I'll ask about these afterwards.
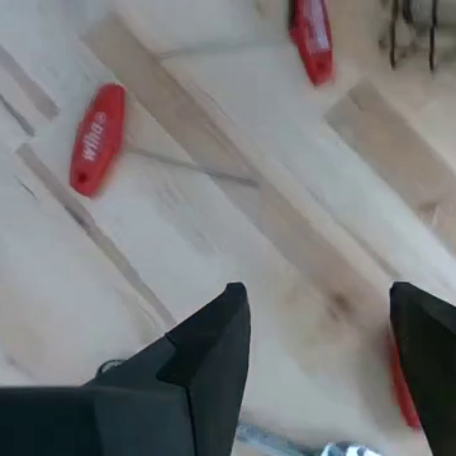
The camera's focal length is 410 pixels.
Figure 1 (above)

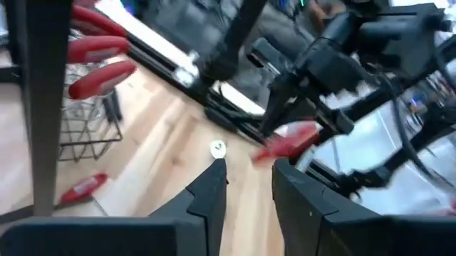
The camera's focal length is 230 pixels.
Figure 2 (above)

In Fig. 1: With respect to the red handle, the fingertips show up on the right side of the frame.
